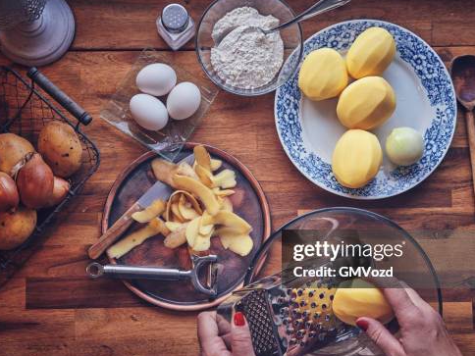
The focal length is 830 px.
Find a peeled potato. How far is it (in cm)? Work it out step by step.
Pixel: (360, 302)
Opposite edges: (334, 297), (392, 309)
Apparent size = √((392 - 334)² + (309 - 297)²) = 59 px
Real size ≈ 7.5 cm
Distance = focal length × real size / apparent size = 830 × 7.5 / 59 = 105.5 cm
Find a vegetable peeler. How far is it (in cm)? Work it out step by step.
Pixel: (163, 273)
Opposite edges: (86, 270), (216, 275)
Apparent size = √((216 - 86)² + (275 - 270)²) = 130 px
Real size ≈ 17.9 cm
Distance = focal length × real size / apparent size = 830 × 17.9 / 130 = 114.3 cm
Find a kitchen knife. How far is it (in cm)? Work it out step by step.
Pixel: (127, 215)
Opposite edges: (89, 256), (193, 156)
Apparent size = √((193 - 89)² + (256 - 156)²) = 144 px
Real size ≈ 20.5 cm
Distance = focal length × real size / apparent size = 830 × 20.5 / 144 = 118.2 cm
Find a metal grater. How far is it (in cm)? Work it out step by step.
Pixel: (286, 317)
Opposite edges: (218, 309), (349, 327)
Apparent size = √((349 - 218)² + (327 - 309)²) = 132 px
Real size ≈ 17.3 cm
Distance = focal length × real size / apparent size = 830 × 17.3 / 132 = 108.8 cm
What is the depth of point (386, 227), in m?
1.146
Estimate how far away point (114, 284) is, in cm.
119.5
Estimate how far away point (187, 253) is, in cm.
118.6
